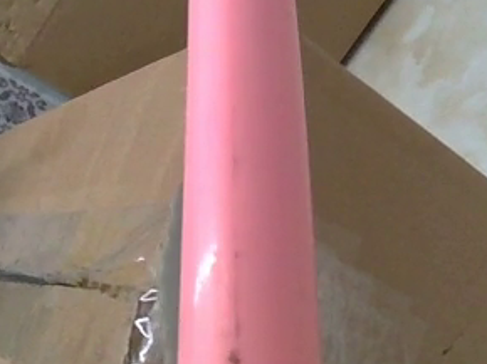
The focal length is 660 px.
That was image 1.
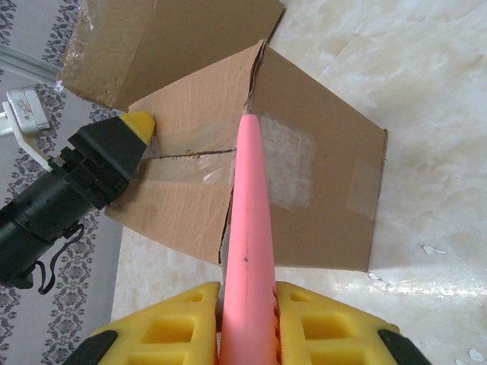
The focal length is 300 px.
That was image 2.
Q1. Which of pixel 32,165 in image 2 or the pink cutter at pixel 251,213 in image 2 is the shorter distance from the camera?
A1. The pink cutter at pixel 251,213 in image 2.

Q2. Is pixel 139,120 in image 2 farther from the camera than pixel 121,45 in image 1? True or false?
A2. False.

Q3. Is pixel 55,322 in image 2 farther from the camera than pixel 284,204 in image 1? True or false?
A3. True.

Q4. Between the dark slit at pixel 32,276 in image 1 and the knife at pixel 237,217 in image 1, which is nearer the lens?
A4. The knife.

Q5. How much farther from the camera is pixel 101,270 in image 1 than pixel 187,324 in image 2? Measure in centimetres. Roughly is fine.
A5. 7 centimetres.

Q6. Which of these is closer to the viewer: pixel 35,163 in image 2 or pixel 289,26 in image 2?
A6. Pixel 289,26 in image 2.

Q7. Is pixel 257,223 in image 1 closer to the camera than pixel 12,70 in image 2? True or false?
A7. True.

